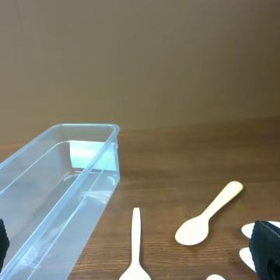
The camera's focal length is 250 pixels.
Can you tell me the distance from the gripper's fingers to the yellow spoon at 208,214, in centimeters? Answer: approximately 26.9 cm
